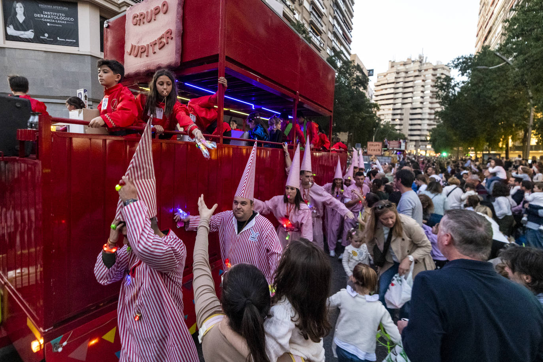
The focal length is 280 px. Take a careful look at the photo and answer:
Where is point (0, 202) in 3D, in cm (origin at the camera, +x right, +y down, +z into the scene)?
(-286, 23, 292)

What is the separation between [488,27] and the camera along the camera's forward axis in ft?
207

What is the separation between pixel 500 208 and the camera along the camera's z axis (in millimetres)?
5949

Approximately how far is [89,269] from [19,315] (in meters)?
1.00

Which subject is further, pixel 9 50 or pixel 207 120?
pixel 9 50

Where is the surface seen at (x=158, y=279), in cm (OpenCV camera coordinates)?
(-85, 75, 209)

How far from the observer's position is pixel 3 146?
8.06 feet

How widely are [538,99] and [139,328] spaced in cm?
1930

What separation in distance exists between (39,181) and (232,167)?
245cm

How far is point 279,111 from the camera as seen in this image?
872 centimetres

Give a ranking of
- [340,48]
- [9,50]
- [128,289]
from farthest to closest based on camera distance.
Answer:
1. [340,48]
2. [9,50]
3. [128,289]

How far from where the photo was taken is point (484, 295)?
153cm

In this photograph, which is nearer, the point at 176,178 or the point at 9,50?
the point at 176,178

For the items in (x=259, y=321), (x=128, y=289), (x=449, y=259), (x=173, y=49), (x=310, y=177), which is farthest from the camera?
(x=310, y=177)

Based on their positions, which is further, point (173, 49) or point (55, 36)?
point (55, 36)

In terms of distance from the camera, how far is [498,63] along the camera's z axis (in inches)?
953

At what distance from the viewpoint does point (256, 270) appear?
152cm

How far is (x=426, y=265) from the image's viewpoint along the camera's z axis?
11.5 ft

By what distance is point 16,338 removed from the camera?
2.82 metres

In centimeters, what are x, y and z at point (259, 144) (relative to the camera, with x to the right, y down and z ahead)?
(-23, -69, 527)

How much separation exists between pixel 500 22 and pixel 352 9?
2695 centimetres

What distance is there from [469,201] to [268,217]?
3.80m

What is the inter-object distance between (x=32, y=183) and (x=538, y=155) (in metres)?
54.7
